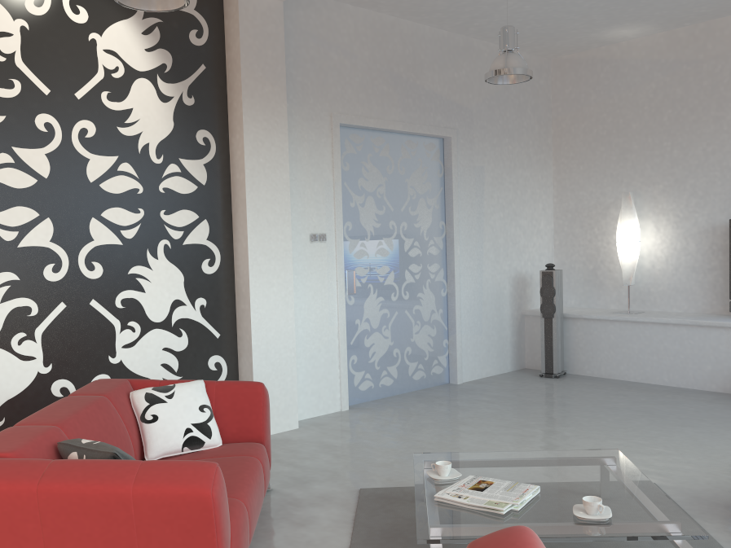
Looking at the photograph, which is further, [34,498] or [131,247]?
[131,247]

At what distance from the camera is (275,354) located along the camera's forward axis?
18.2 feet

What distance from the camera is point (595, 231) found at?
7.98 metres

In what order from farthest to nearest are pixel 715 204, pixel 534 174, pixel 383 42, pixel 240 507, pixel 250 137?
pixel 534 174
pixel 715 204
pixel 383 42
pixel 250 137
pixel 240 507

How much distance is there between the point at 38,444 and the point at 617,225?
20.4ft

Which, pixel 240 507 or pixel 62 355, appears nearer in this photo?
pixel 240 507

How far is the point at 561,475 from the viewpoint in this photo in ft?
11.2

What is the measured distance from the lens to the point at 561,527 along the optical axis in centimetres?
280

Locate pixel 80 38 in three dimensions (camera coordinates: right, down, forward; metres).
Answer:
(-1.84, -1.52, 4.74)

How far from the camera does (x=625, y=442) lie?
16.3 feet

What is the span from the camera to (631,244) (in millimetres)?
7292

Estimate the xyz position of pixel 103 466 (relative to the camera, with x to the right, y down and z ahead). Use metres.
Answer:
(-0.89, 0.66, 2.47)

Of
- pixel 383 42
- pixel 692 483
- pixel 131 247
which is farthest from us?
pixel 383 42

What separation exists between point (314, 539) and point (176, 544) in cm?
120

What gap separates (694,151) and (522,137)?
1.77m

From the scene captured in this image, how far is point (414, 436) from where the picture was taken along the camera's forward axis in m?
5.33

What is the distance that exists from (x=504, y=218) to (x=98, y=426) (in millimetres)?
5397

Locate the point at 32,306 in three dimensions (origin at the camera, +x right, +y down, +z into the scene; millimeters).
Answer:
(-2079, 204, 4552)

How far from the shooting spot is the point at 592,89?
7.94 m

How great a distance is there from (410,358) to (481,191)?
6.29 ft

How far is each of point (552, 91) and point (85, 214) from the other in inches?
220

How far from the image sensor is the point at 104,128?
4853 millimetres
